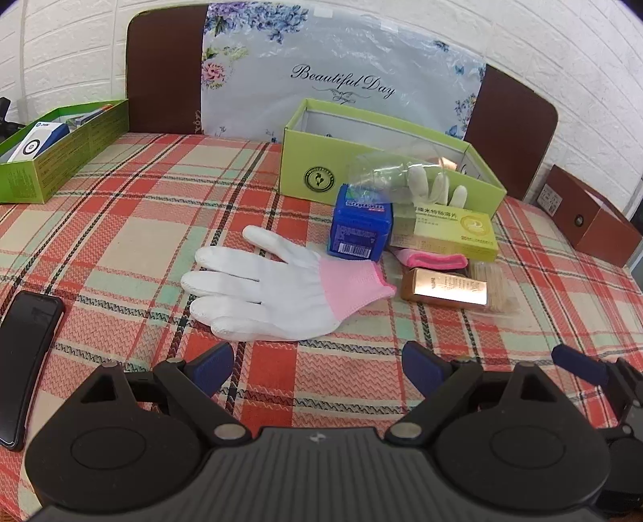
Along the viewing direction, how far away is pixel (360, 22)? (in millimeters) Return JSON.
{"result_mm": 341}
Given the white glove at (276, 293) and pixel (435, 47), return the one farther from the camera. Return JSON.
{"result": "pixel (435, 47)"}
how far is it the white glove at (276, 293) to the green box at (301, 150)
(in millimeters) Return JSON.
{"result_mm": 164}
